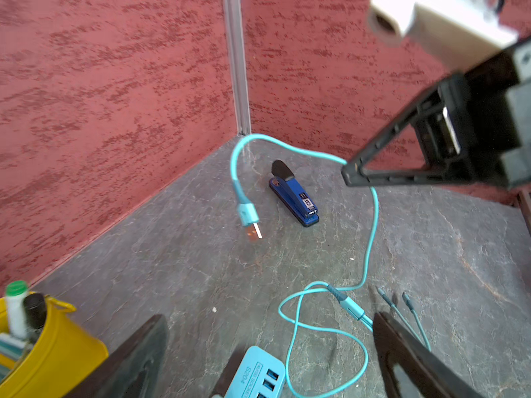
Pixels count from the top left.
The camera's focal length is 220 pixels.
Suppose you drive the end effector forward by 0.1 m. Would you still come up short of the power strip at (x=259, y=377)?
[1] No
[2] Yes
[1]

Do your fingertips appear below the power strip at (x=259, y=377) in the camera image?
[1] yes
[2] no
[2]

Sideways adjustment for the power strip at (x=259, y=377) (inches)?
Left by 0.4 in.

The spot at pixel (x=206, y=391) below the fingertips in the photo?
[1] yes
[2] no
[1]

